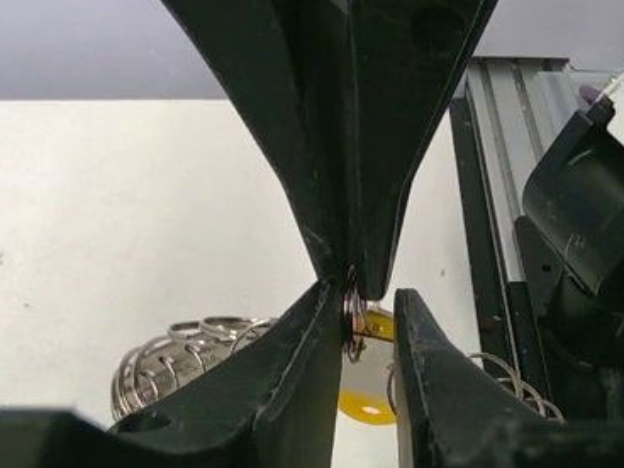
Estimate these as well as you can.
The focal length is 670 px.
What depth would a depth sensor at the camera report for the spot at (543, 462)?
0.031 m
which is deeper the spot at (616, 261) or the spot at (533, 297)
the spot at (533, 297)
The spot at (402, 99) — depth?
0.103 m
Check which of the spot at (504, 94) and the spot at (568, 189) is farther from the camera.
the spot at (504, 94)
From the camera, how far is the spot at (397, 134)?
0.109 m
